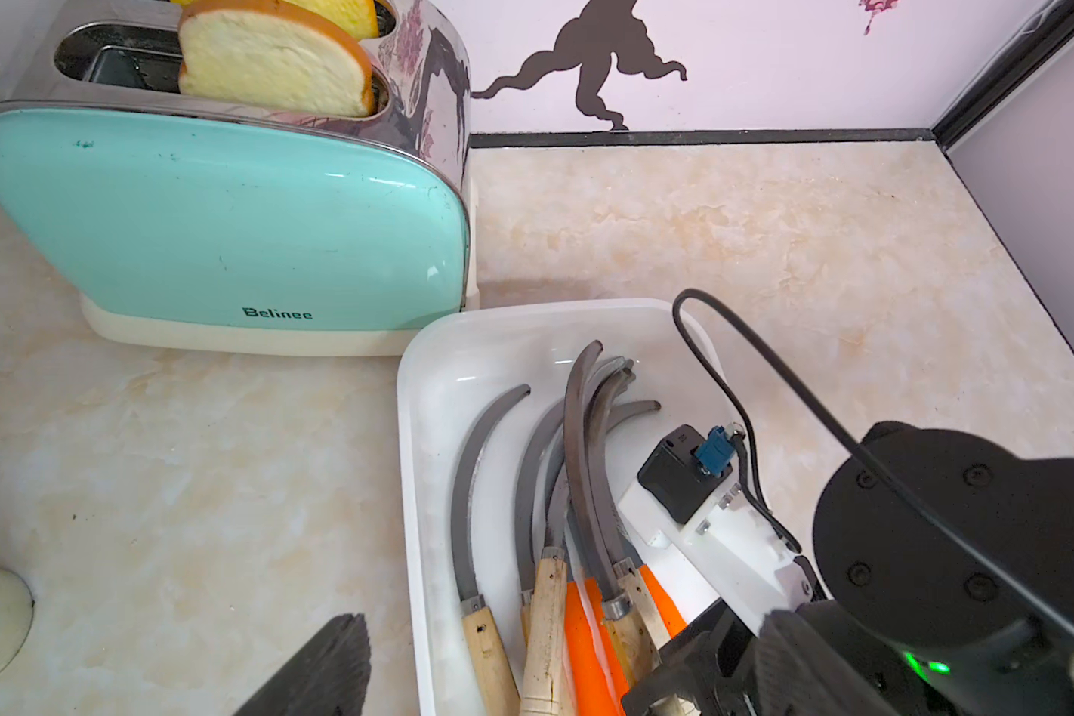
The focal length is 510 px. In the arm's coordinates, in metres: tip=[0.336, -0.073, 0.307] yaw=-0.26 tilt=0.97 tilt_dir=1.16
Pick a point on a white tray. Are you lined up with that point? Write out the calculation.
White tray: at (479, 352)
Going straight down, the gripper lands at: (469, 641)
Offset right in the picture: about -0.009 m
Offset up in the picture: about 0.189 m
Picture right, in the arm's axes = (cos(yaw), sin(yaw)) = (cos(-0.26), sin(-0.26)) = (0.966, -0.257)
Picture up, in the arm's axes = (-sin(yaw), cos(yaw)) = (0.257, 0.966)
Move = offset right * picture right + offset up * picture up = -0.009 * (0.966, -0.257) + 0.189 * (0.257, 0.966) = (0.040, 0.185) m
Target = tip + move = (0.336, -0.073) + (0.040, 0.185) = (0.376, 0.112) m
Distance to move = sqrt(0.040^2 + 0.185^2) = 0.189 m
Lined up (within 0.02 m)? 0.189 >= 0.02, so no
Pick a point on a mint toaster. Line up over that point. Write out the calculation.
Mint toaster: at (232, 226)
Going straight down, the gripper lands at: (469, 641)
Offset right in the picture: about -0.151 m
Offset up in the picture: about 0.186 m
Picture right, in the arm's axes = (cos(yaw), sin(yaw)) = (cos(-0.26), sin(-0.26)) = (0.966, -0.257)
Picture up, in the arm's axes = (-sin(yaw), cos(yaw)) = (0.257, 0.966)
Move = offset right * picture right + offset up * picture up = -0.151 * (0.966, -0.257) + 0.186 * (0.257, 0.966) = (-0.098, 0.218) m
Target = tip + move = (0.336, -0.073) + (-0.098, 0.218) = (0.238, 0.145) m
Distance to move = sqrt((-0.098)^2 + 0.218^2) = 0.239 m
Lined up before the move (within 0.02 m)? 0.239 >= 0.02, so no
